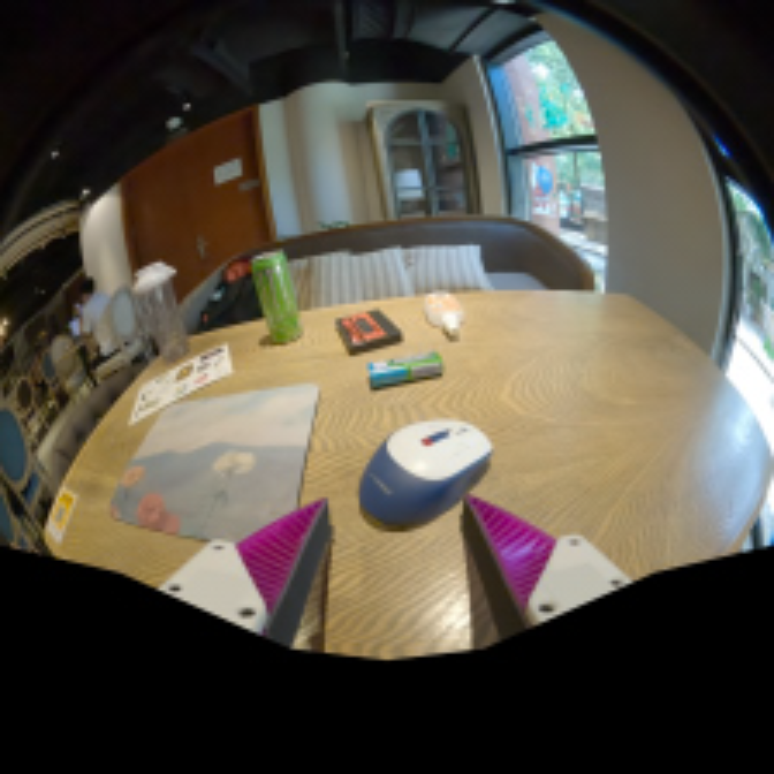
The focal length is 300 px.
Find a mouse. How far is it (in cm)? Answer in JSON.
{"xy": [419, 471], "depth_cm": 19.8}
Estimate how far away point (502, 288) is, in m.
1.117
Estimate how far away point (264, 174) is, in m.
2.218
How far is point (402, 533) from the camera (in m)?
0.194
